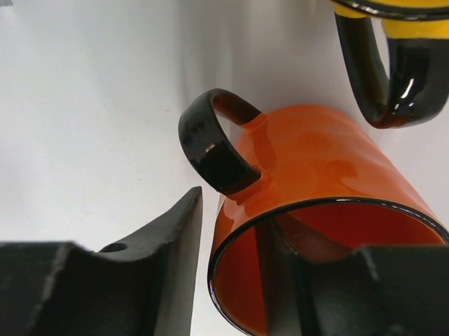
If the image were wrongly displayed as its mirror image, which way would one look from the yellow mug near (416, 10) to find the orange mug near (303, 163), left or right? -> Right.
If a tool must reach the orange mug near (303, 163) from the side not facing the yellow mug near (416, 10), is that left or right, from the camera's view? -> Left.
Suppose the yellow mug near (416, 10) and the orange mug near (303, 163) traded spots. Would the yellow mug near (416, 10) then be nearer the camera than the orange mug near (303, 163)? -> No.
